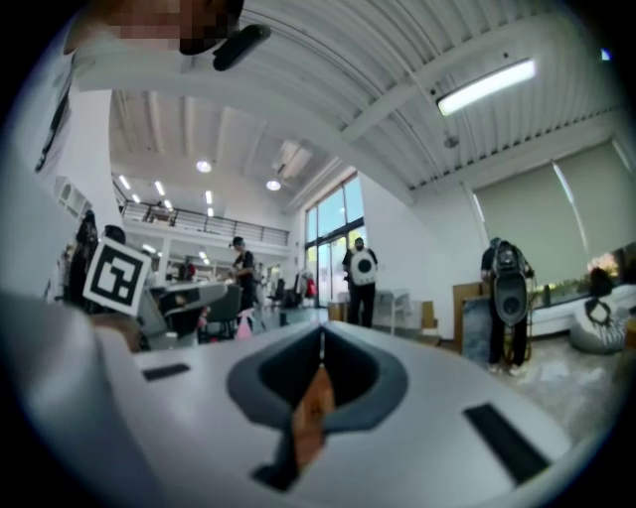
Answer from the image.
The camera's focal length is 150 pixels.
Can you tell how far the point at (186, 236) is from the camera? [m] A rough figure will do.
4.88
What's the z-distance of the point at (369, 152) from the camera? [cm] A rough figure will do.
181
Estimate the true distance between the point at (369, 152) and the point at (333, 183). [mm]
3598
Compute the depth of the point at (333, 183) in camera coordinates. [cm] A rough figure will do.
522
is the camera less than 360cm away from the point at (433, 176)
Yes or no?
yes
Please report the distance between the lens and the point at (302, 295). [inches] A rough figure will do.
209
